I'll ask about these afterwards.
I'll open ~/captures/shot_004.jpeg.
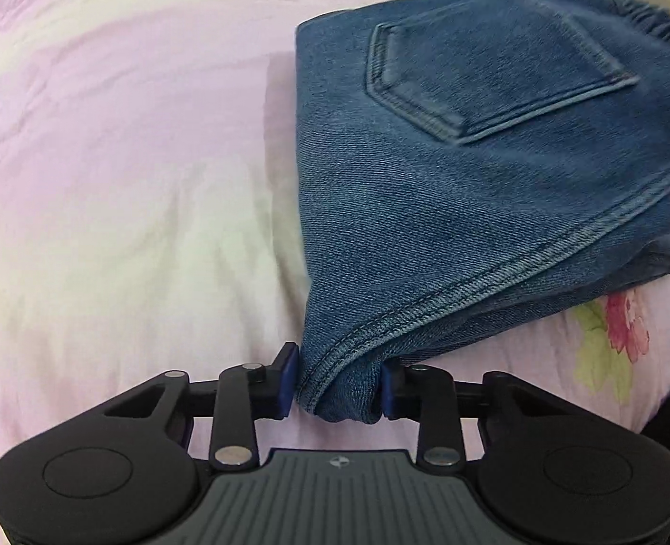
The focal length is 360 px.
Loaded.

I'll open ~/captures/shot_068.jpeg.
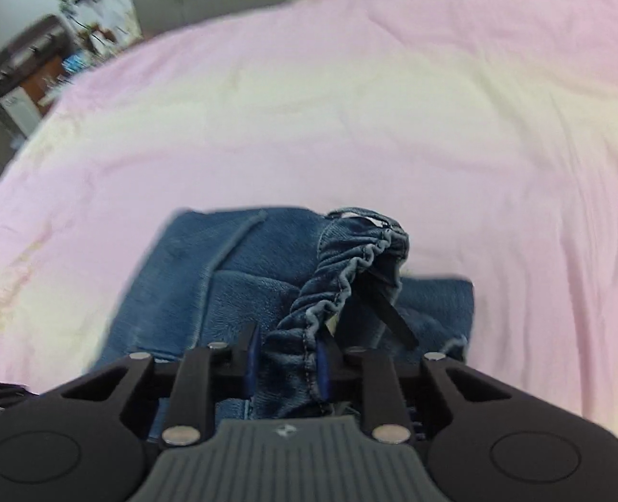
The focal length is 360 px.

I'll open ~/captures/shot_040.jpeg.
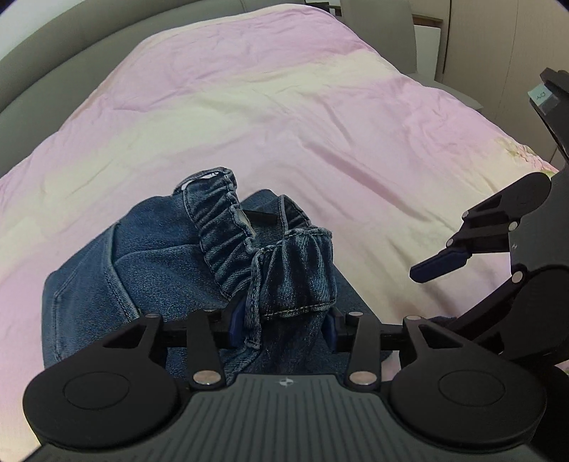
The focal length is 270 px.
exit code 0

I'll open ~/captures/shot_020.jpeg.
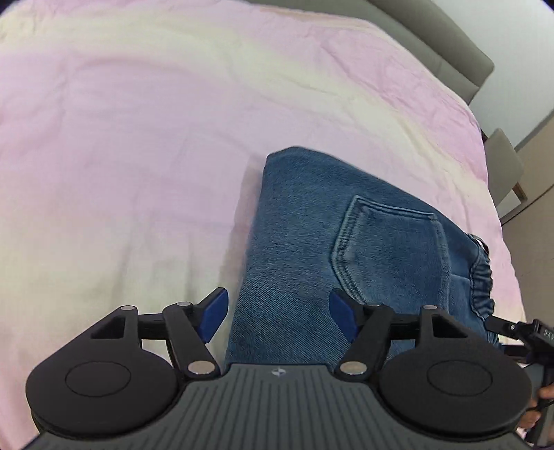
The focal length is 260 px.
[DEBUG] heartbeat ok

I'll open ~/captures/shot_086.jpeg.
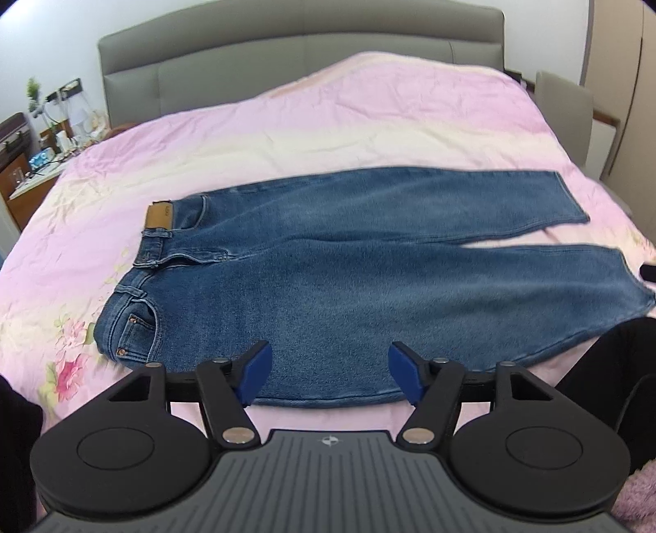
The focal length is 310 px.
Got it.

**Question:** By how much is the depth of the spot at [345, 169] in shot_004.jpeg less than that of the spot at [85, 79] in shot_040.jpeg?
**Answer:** 513 millimetres.

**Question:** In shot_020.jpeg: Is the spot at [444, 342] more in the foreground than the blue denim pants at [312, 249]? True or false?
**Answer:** True.

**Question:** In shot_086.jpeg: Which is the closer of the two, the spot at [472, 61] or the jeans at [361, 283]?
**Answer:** The jeans at [361, 283].

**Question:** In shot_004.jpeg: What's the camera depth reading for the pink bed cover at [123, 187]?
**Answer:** Approximately 175 millimetres.

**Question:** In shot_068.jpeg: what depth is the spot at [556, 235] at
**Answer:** Approximately 298 millimetres.

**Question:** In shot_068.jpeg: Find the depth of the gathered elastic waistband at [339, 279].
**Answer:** Approximately 141 millimetres.

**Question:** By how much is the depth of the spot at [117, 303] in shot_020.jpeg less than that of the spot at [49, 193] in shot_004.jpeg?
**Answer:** 29 millimetres.

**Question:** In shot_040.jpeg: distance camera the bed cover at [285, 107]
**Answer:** Approximately 375 millimetres.

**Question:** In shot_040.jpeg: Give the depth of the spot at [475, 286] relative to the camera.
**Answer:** Approximately 182 millimetres.

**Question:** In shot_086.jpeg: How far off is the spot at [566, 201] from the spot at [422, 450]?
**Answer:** Approximately 741 millimetres.

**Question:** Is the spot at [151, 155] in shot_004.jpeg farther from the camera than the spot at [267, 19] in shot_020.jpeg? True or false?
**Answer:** False.

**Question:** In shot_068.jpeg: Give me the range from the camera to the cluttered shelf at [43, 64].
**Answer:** Approximately 1333 millimetres.

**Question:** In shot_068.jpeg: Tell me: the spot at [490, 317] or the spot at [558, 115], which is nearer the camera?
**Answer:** The spot at [490, 317].

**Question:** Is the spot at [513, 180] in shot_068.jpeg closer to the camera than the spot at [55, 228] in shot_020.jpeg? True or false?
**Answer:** False.

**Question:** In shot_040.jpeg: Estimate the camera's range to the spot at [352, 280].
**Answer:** Approximately 206 millimetres.

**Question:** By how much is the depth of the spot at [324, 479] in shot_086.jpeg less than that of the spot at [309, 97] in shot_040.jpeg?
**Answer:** 336 millimetres.

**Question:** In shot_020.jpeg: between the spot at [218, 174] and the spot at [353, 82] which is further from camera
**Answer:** The spot at [353, 82].

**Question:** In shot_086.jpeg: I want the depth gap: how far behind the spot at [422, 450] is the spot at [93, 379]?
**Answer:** Approximately 241 millimetres.

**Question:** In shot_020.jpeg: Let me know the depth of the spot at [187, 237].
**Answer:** Approximately 180 millimetres.

